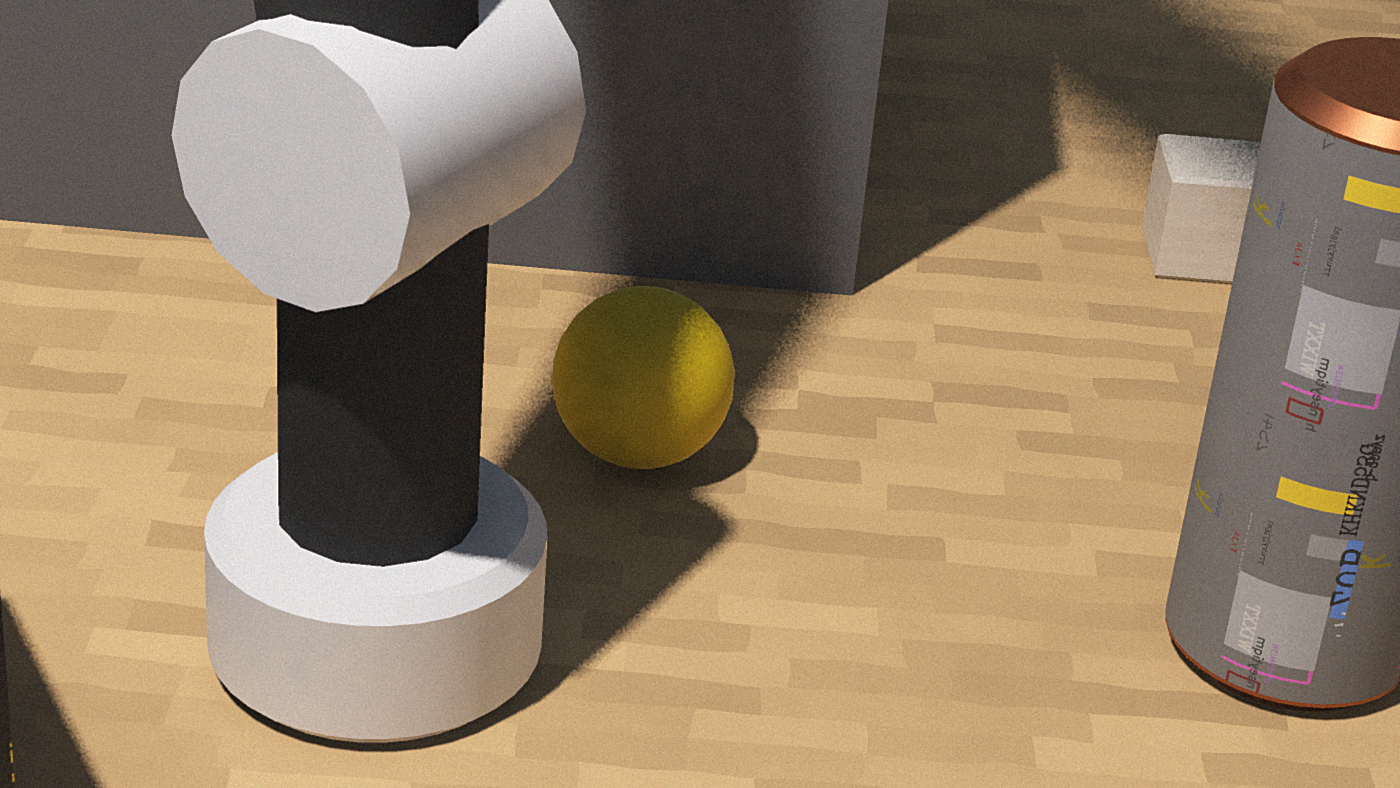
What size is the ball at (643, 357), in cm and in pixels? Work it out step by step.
Real size ≈ 4.2 cm
Opposite edges: (643, 286), (643, 468)
Size in pixels = 468 - 286 = 182 px
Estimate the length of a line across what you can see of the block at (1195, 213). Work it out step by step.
Real size ≈ 4.1 cm
Opposite edges: (1184, 278), (1209, 138)
Size in pixels = sqrt((1209 - 1184)^2 + (278 - 138)^2) = 142 px
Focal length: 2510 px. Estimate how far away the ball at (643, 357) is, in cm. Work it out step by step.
Depth = focal length * real size / size in pixels = 2510 * 4.2 / 182 = 57.9 cm
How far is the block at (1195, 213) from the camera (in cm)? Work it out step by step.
Depth = focal length * real size / size in pixels = 2510 * 4.1 / 142 = 72.5 cm
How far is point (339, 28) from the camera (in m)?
0.433
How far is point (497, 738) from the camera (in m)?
0.500
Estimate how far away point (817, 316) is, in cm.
66.7
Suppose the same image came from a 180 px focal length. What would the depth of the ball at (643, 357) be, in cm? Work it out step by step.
Depth = focal length * real size / size in pixels = 180 * 4.2 / 182 = 4.2 cm
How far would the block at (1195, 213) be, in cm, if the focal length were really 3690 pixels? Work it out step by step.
Depth = focal length * real size / size in pixels = 3690 * 4.1 / 142 = 106.5 cm
